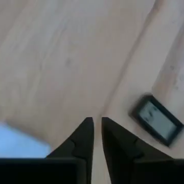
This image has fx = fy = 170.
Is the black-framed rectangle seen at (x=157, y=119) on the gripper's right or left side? Right.
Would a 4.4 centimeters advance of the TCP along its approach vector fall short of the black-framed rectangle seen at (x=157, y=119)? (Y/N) Y.
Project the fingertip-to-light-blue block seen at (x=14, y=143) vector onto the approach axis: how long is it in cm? About 4.4 centimeters.
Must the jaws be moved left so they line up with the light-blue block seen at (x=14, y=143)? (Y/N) Y.
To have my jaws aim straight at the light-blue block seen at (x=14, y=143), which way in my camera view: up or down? Down.
